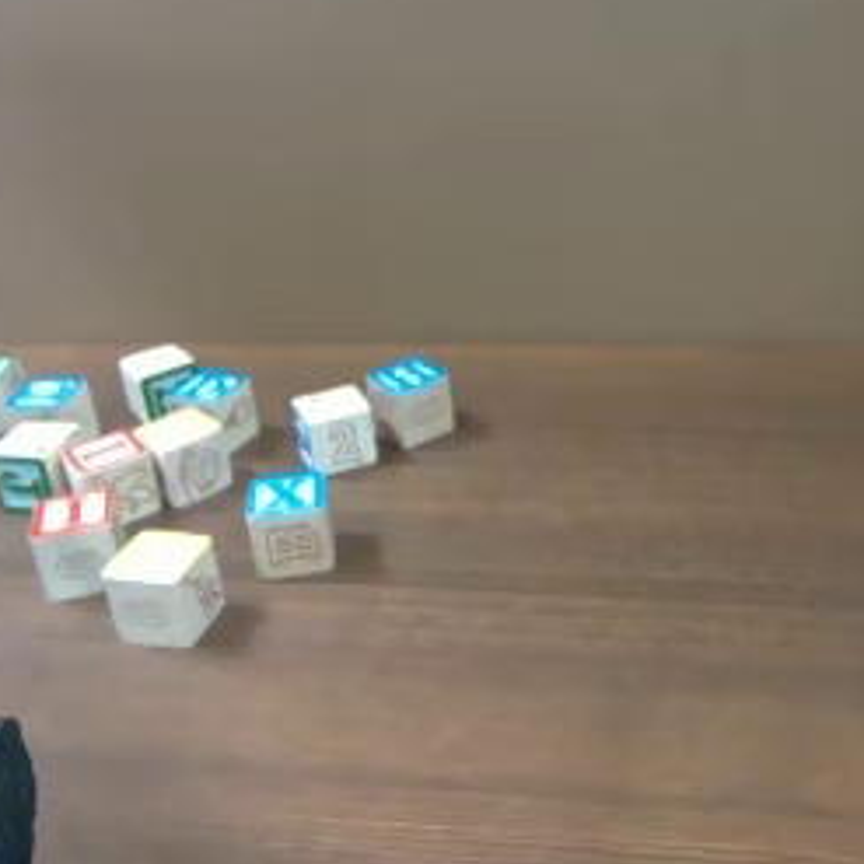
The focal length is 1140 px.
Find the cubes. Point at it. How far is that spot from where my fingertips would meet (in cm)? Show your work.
Where the fingertips would meet: pixel (577, 794), depth ≈ 9.5 cm
Cubes: pixel (162, 582), depth ≈ 39.8 cm
Forward = object depth - fingertip depth = 39.8 - 9.5 = 30.3 cm
Right of the fingertips ≈ -14.6 cm
Down from the fingertips ≈ 3.7 cm
Total distance = √(forward² + right² + down²) = √(30.3² + (-14.6)² + 3.7²) = 33.8 cm
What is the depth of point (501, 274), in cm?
62.5
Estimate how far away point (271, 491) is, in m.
0.443
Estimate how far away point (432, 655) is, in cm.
39.4
